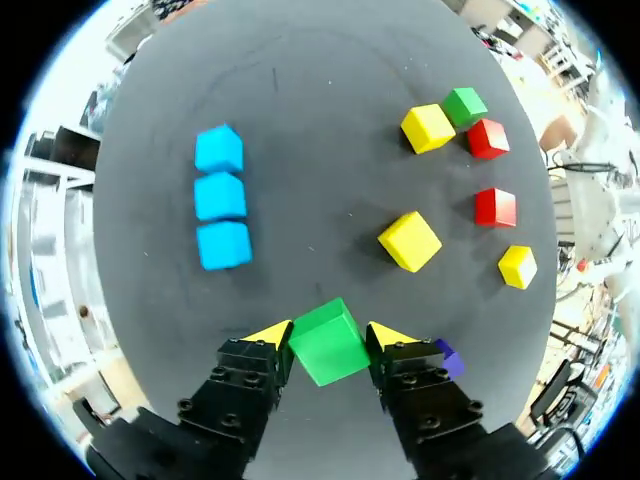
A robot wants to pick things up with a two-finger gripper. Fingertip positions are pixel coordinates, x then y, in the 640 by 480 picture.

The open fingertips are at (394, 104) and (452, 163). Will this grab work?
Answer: Yes

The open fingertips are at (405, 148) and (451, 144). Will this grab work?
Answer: Yes

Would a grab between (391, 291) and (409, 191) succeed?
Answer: Yes

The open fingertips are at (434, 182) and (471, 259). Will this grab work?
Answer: No

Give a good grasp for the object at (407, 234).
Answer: [[379, 264], [426, 219]]

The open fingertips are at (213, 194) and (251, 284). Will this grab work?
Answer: No

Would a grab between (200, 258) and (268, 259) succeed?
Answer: Yes

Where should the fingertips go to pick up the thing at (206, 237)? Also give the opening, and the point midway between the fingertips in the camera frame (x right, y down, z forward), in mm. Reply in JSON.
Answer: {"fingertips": [[192, 207], [267, 219]], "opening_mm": 76, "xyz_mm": [-85, -26, 157]}

